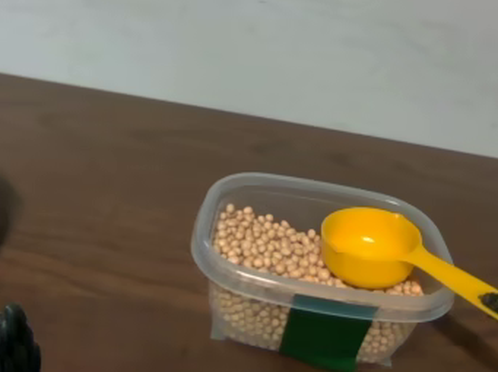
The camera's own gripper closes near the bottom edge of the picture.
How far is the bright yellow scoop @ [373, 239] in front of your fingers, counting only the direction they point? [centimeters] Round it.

21

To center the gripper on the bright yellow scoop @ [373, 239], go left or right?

right

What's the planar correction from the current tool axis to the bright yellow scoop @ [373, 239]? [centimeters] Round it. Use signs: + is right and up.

(7, -10)

